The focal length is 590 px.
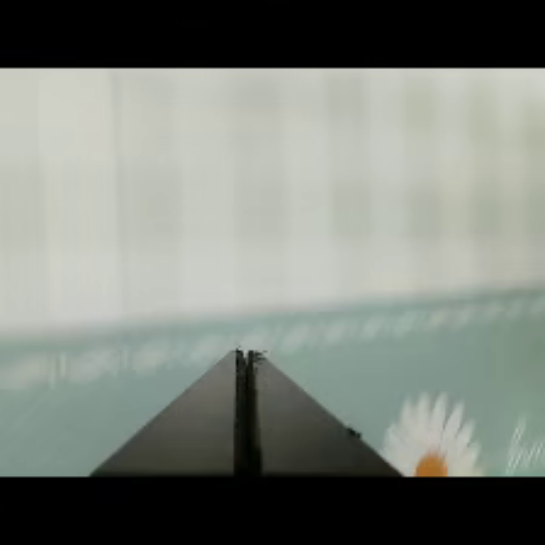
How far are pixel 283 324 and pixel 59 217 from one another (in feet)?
0.512

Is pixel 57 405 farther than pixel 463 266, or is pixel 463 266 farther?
pixel 463 266

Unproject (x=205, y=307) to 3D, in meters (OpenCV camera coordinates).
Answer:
(-0.029, 0.016, 0.354)

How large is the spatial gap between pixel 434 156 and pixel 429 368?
0.167 meters

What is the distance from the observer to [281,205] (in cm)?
38.4

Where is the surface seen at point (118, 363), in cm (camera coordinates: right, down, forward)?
(-7.6, 4.5, 32.5)

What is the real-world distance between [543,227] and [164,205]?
1.246ft

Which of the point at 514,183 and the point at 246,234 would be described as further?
the point at 514,183

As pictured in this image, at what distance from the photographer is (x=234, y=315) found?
1.196ft

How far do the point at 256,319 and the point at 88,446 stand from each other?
0.412 ft

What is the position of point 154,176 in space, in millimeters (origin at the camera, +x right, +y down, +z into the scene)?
(-57, -61, 337)

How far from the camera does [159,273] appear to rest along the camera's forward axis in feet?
1.110

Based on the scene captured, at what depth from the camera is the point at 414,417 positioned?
442 mm

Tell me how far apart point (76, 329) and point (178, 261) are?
0.232 ft

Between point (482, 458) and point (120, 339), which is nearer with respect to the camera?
point (120, 339)

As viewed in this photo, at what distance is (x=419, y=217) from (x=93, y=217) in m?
0.255

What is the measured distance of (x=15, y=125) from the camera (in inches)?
11.64

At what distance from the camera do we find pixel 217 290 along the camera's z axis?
358 mm

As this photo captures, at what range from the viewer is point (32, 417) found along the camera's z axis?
30.0cm

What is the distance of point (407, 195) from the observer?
1.467ft

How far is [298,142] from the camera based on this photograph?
39.2 centimetres
